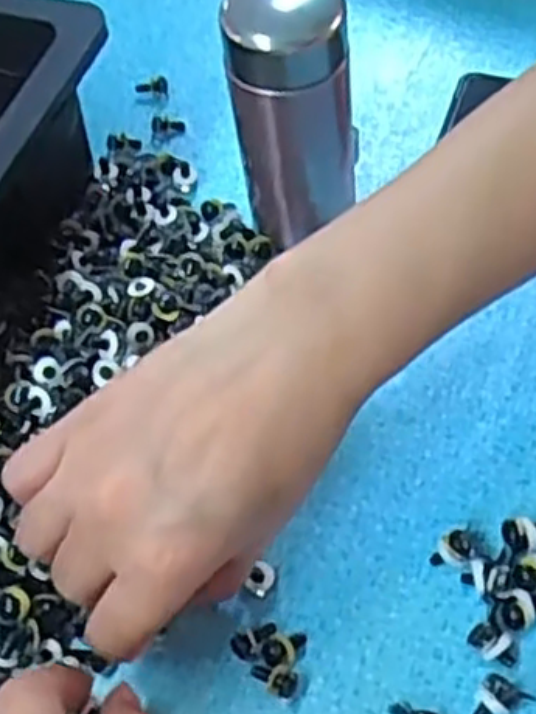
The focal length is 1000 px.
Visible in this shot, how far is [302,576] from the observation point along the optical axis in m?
0.39

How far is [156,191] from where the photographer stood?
49.2 centimetres

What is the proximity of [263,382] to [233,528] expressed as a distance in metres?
0.05

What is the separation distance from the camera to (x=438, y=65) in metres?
0.53

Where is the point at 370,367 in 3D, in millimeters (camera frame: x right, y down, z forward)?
(33, 3, 318)

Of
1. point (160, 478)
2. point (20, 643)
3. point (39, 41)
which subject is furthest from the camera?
point (39, 41)

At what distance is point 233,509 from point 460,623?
0.12 meters

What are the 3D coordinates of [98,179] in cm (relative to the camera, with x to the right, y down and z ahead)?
(-8.5, -8.9, 49.9)

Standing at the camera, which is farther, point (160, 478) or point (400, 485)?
point (400, 485)

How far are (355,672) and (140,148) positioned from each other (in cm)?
28.3

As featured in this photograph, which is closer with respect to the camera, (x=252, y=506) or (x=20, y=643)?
(x=252, y=506)

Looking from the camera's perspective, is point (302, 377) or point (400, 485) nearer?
point (302, 377)

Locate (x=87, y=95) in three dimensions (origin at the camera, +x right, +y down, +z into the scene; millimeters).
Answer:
(-98, -143, 540)

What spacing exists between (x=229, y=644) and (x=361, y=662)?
0.05 meters

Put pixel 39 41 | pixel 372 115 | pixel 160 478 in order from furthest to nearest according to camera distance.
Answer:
pixel 372 115, pixel 39 41, pixel 160 478

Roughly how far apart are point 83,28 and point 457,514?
0.26 m

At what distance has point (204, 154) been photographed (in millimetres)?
512

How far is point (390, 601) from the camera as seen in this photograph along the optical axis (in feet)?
1.25

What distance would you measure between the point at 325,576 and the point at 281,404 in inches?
4.10

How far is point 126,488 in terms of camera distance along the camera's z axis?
1.013ft

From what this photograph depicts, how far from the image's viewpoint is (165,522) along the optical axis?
30.5 cm

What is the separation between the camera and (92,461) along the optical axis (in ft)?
1.05

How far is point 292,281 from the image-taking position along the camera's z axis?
31.6 centimetres
